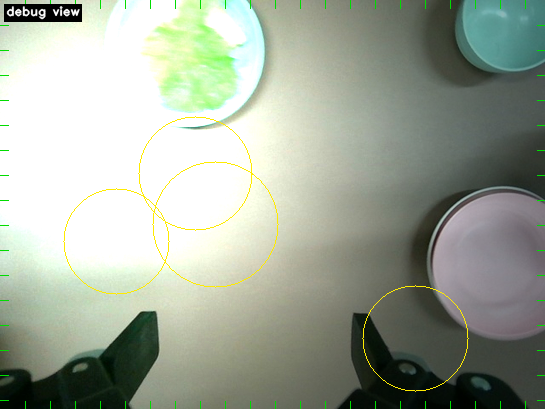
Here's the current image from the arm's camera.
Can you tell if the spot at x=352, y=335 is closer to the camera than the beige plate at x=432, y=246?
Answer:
Yes
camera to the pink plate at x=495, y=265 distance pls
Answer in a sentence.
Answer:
I'd say 465 mm.
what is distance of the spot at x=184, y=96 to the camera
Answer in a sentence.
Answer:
It's about 437 mm away.
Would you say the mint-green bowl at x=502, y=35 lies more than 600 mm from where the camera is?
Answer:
No
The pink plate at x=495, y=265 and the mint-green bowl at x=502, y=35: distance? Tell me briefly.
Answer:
Around 315 mm, point to point.
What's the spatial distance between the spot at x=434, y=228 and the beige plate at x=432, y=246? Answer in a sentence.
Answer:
My estimate is 35 mm.
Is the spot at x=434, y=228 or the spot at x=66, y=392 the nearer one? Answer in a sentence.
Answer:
Pretty sure it's the spot at x=66, y=392.
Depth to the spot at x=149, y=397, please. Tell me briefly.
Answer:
Looks like 495 mm.
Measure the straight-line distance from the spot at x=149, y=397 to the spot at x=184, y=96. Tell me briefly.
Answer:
Roughly 444 mm in a straight line.
